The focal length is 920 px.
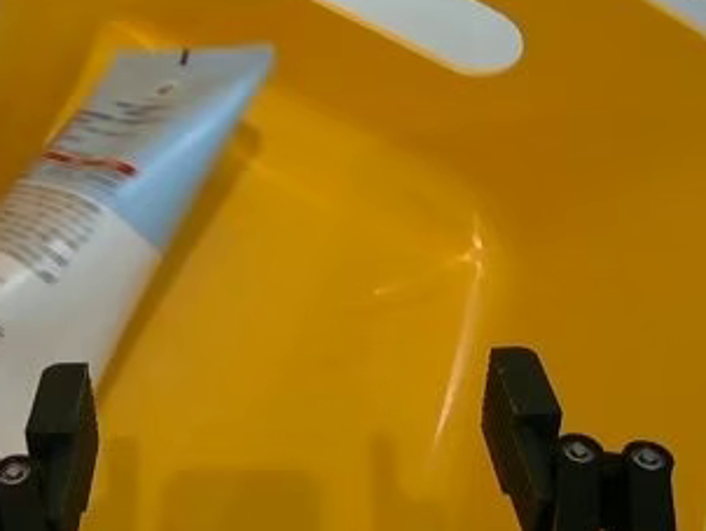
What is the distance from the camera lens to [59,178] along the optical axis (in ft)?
0.778

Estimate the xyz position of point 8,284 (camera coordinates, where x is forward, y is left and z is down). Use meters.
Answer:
(0.220, 0.085, 0.005)

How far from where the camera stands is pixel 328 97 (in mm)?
306

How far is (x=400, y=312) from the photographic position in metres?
0.315

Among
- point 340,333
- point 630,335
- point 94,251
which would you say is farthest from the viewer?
point 340,333

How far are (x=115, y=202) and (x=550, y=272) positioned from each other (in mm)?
152

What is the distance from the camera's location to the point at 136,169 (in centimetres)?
23.5

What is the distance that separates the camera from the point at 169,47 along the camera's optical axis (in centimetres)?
28.9

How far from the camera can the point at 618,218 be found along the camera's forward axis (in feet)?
0.941

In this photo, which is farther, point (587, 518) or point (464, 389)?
point (464, 389)

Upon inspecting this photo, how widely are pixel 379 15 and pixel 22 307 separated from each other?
17.3cm

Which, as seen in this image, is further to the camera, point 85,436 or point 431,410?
point 431,410

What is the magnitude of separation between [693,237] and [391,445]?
0.377ft

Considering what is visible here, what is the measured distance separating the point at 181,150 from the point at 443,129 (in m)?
0.100

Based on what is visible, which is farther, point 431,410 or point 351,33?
point 431,410

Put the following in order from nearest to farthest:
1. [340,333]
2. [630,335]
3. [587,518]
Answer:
1. [587,518]
2. [630,335]
3. [340,333]

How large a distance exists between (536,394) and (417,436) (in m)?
0.144

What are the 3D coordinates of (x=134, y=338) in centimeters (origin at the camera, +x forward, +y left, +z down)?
(27.7, 6.7, 2.2)

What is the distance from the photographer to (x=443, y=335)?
31.9 cm

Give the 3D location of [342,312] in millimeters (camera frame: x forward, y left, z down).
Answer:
(307, 4, 16)

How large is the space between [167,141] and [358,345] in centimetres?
10.3

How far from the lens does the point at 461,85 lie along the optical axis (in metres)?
0.282

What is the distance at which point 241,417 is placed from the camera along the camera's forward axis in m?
0.288
